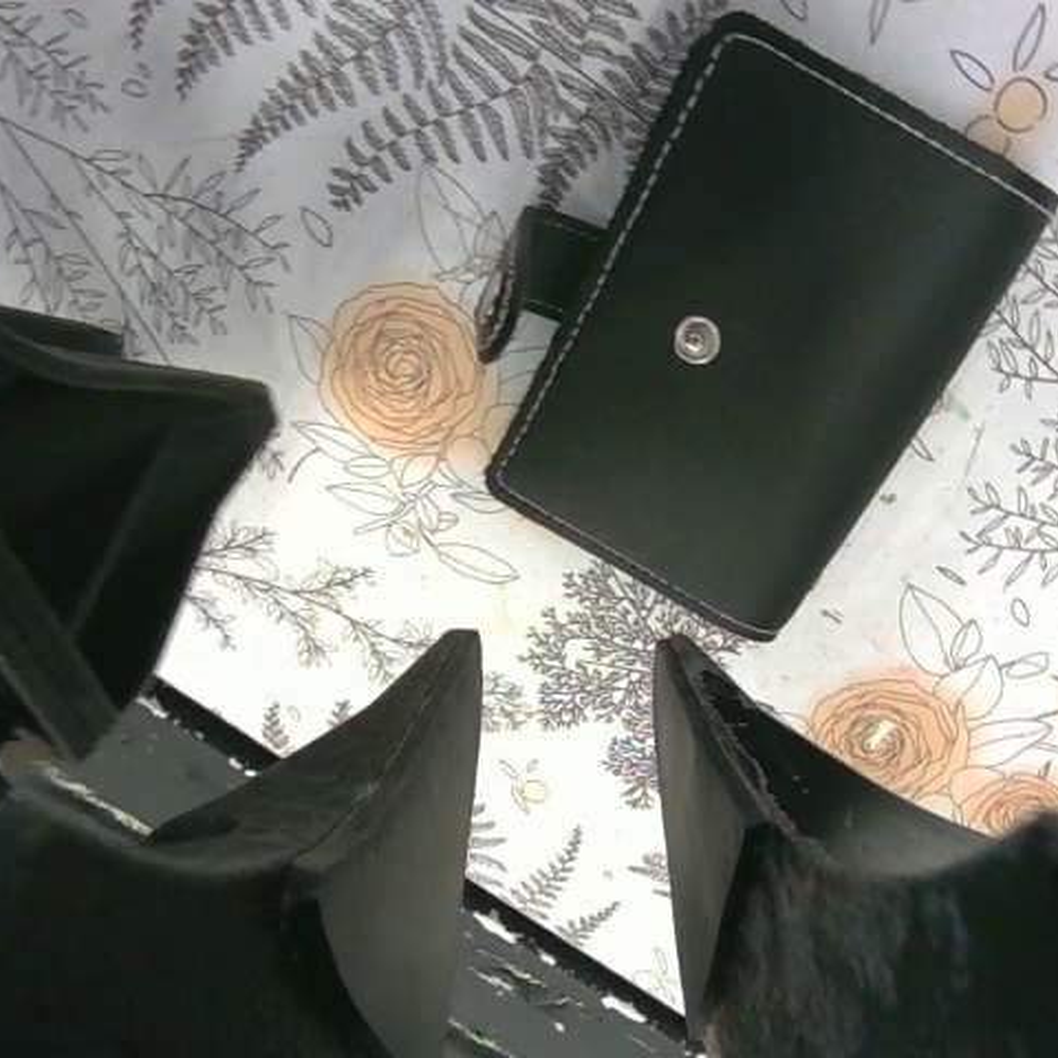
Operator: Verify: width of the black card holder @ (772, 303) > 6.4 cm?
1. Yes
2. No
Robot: 1
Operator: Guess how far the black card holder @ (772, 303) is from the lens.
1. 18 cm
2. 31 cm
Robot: 1
